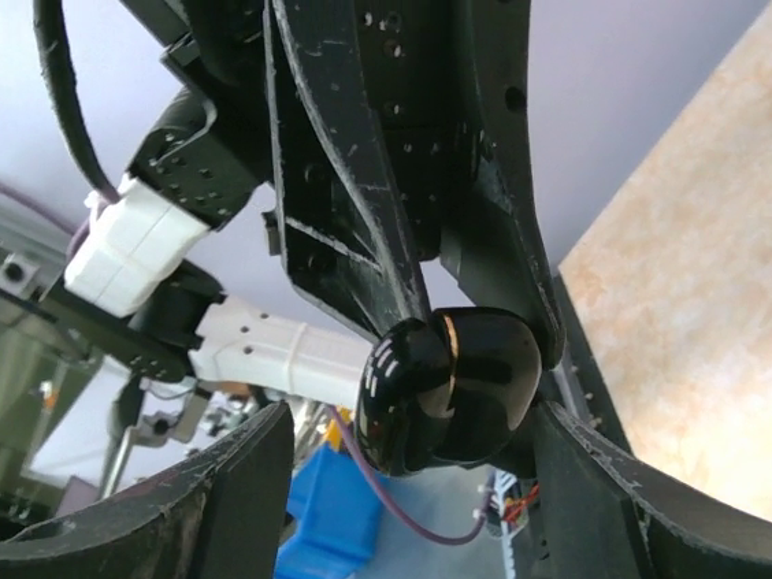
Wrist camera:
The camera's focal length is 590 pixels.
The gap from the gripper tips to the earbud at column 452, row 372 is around 1.6 cm.
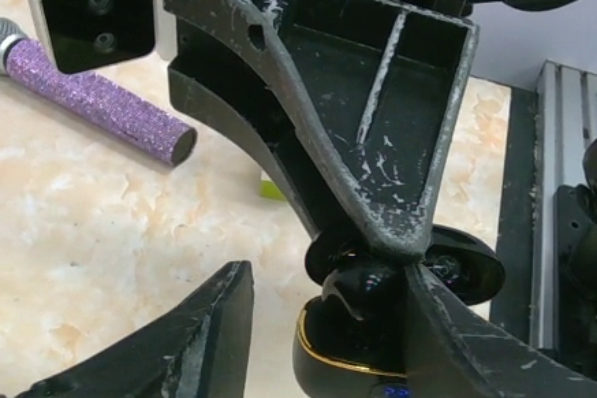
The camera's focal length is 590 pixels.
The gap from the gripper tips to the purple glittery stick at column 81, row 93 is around 42.8 cm.
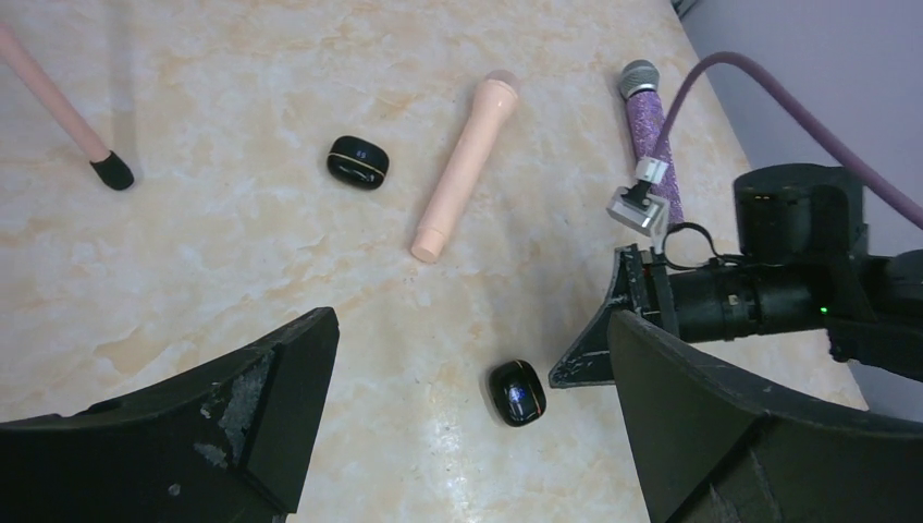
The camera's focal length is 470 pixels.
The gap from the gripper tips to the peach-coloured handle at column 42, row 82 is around 32.6 cm.
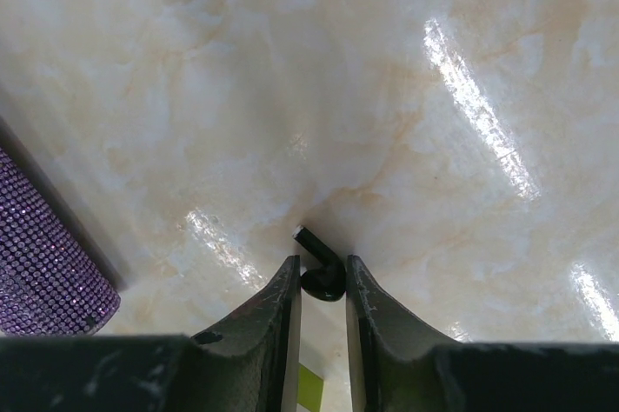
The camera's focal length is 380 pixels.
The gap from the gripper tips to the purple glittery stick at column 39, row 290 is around 10.5 cm.
